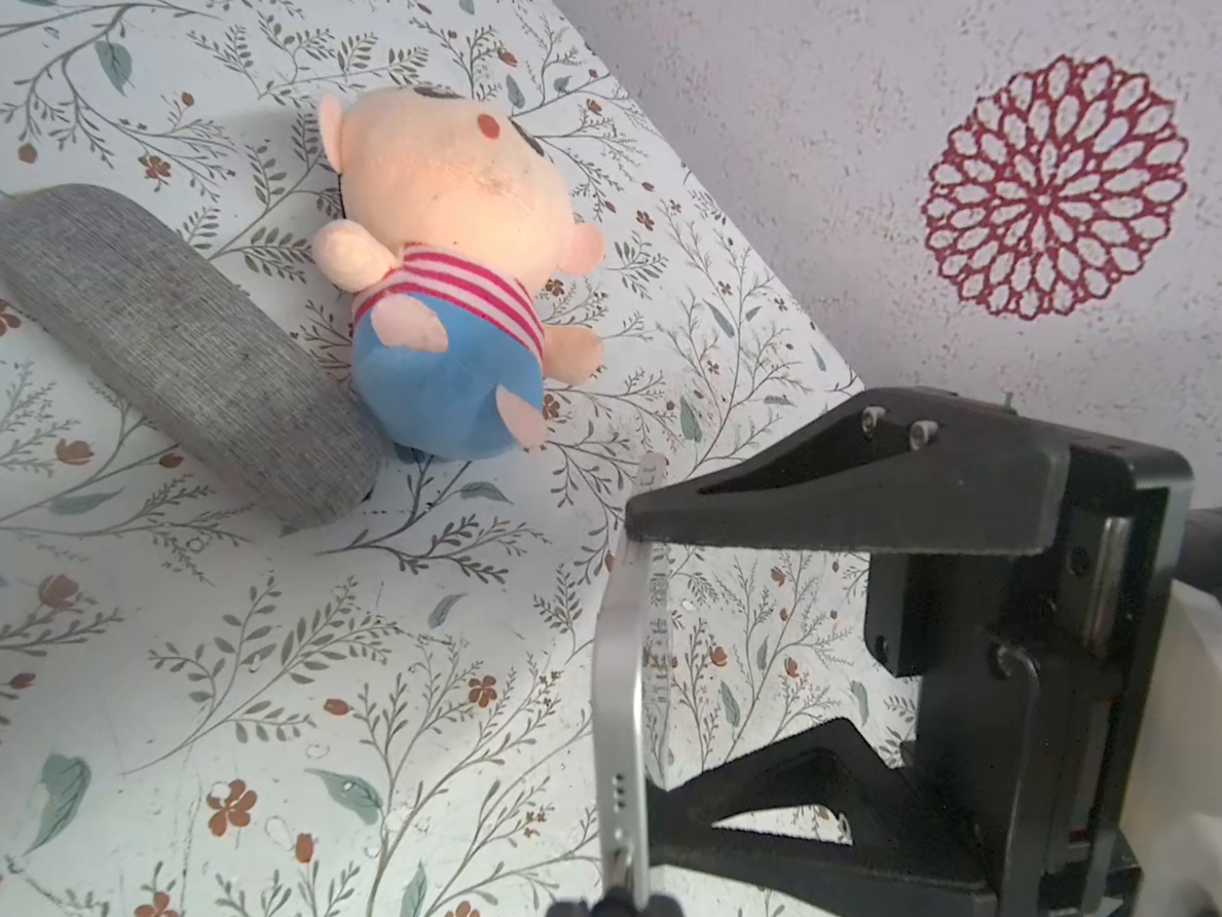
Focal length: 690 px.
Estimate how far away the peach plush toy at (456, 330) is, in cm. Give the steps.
True size ≈ 15.2 cm
Edges: (454, 456), (461, 98)
Size in the image = √((461 - 454)² + (456 - 98)²) = 358 px
Distance = focal length · true size / size in the image = 690 · 15.2 / 358 = 29.3 cm
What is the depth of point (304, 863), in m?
0.242
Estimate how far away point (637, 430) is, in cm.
41.1
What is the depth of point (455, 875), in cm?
26.5
